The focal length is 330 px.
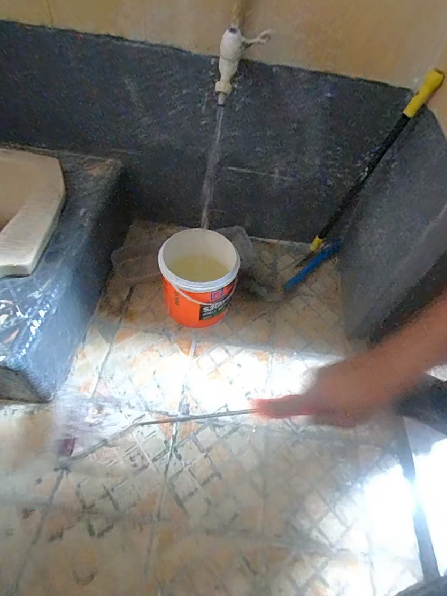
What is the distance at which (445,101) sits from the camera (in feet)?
2.014

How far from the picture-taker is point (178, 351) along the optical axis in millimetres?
838

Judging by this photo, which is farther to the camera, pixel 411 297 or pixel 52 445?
pixel 411 297

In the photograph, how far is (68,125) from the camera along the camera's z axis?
0.878 m

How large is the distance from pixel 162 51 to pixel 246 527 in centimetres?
96.3

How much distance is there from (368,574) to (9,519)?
2.159 ft

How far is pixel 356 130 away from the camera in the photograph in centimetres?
86.7

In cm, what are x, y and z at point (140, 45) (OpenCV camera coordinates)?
(-16.9, -51.3, 67.9)

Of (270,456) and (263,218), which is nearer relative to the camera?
(270,456)

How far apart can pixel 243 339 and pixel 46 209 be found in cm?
57.3

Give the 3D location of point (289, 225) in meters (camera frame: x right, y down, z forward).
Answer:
(0.212, -0.233, 1.072)

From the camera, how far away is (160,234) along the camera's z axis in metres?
1.031

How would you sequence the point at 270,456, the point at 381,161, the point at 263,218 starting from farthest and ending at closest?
the point at 263,218 > the point at 381,161 > the point at 270,456

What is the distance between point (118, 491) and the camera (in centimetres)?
64.5

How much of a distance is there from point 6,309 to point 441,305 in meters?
0.702

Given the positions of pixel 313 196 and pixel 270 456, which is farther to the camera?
pixel 313 196

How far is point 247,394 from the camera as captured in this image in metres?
0.798

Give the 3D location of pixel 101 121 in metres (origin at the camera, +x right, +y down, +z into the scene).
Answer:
(-0.313, -0.453, 0.858)

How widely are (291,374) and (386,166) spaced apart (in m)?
0.551

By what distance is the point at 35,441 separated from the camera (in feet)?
2.270

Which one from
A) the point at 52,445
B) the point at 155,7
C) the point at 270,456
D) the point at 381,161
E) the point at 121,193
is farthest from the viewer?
the point at 121,193

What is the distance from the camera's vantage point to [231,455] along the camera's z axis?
701mm

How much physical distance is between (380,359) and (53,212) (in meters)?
0.752
